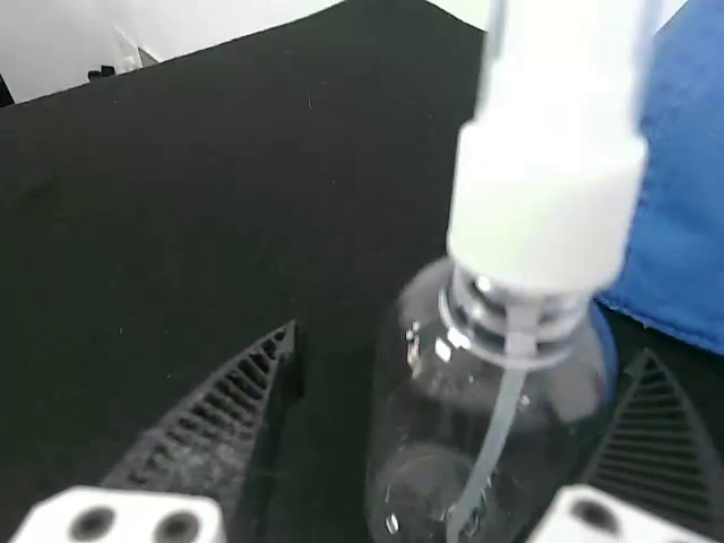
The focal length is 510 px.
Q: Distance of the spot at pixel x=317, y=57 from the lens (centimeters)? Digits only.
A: 35.9
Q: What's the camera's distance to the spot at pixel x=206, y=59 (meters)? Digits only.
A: 0.358
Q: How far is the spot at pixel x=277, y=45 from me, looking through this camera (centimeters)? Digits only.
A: 37.1
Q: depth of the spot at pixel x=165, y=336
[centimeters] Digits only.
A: 19.7
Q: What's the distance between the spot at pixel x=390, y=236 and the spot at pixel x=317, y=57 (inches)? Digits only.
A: 7.3
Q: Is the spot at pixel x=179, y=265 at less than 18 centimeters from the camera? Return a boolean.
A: False
